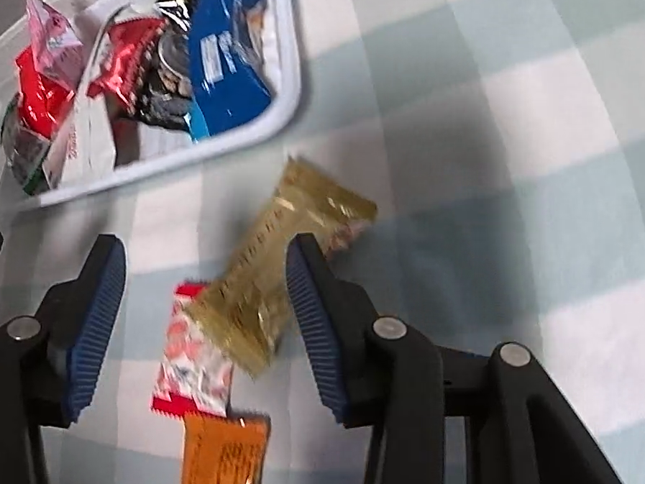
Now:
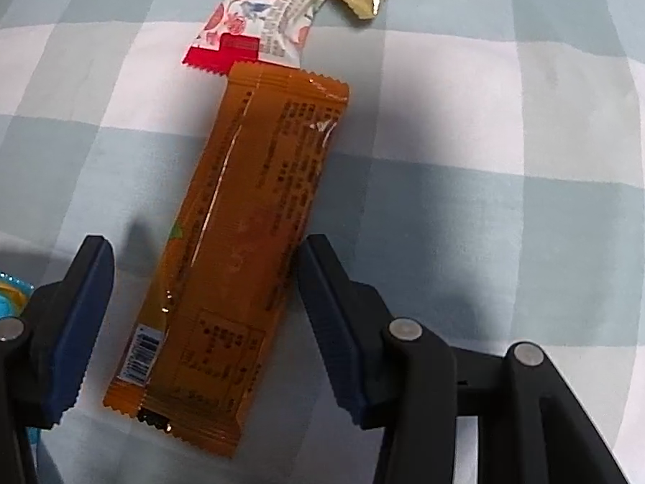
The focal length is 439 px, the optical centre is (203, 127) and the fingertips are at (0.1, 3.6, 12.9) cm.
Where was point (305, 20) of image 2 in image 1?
[224, 369]
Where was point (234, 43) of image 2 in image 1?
[178, 397]
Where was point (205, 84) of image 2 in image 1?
[170, 425]
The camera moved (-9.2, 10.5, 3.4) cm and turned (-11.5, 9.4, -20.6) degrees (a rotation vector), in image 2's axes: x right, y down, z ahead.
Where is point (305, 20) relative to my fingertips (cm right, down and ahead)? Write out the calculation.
In image 1: (224, 369)
Lens distortion: too large to triangulate
Depth ≈ 16.0 cm
Right of the camera ≈ 3.9 cm
Down from the camera ≈ -4.1 cm
Offset = (right, down, depth) − fingertips = (3.9, -4.1, 16.0) − (0.1, 3.6, 12.9) = (3.8, -7.7, 3.1) cm
Is that point where the fingertips would close? no
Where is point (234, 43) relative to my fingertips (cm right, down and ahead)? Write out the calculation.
In image 1: (178, 397)
Lens distortion: too large to triangulate
Depth ≈ 15.9 cm
Right of the camera = (x − centre x) × depth ÷ focal length = (234 − 203) × 15.9 ÷ 439 = 1.1 cm
Down from the camera = (y − centre y) × depth ÷ focal length = (43 − 127) × 15.9 ÷ 439 = -3.0 cm
Offset = (right, down, depth) − fingertips = (1.1, -3.0, 15.9) − (0.1, 3.6, 12.9) = (1.0, -6.6, 3.0) cm
Is that point where the fingertips would close? no
